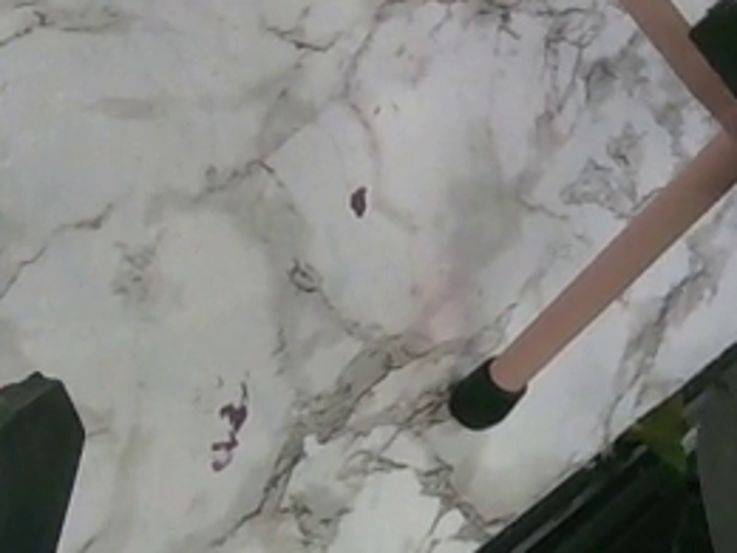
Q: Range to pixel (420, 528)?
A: Around 38.2 cm.
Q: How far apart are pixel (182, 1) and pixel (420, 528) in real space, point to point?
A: Around 19.4 cm.
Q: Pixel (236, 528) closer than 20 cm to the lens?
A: Nope.
